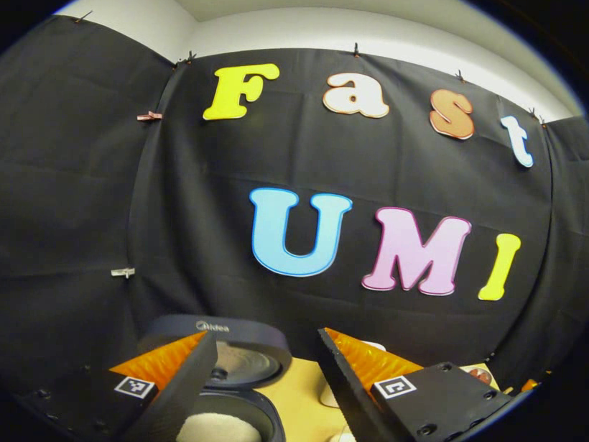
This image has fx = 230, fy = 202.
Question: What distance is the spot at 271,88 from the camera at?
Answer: 77.4 centimetres

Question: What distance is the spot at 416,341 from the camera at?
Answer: 64.1 centimetres

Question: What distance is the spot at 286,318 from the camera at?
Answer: 72.6 centimetres

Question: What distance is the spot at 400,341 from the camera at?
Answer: 65.3 centimetres

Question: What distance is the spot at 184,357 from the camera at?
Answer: 9.0 centimetres

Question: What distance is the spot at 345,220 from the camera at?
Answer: 71.2 centimetres

